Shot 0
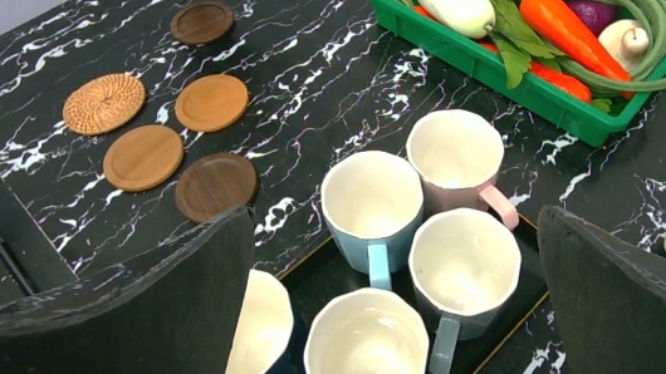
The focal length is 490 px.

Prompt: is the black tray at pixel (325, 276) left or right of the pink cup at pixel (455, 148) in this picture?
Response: left

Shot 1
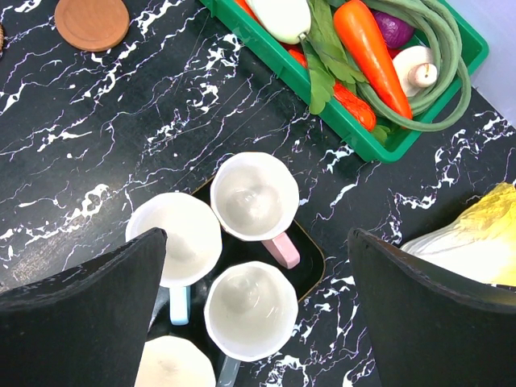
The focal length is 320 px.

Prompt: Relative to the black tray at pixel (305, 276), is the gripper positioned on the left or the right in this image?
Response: left

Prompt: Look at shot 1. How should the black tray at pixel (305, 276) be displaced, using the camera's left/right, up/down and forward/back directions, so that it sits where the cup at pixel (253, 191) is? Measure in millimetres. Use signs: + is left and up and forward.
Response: 64, 106, -69

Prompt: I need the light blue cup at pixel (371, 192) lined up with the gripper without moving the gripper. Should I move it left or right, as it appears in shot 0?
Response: right

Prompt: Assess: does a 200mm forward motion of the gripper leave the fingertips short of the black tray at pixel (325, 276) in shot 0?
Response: No.

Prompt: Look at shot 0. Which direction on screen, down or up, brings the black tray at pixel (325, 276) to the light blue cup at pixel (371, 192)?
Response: up

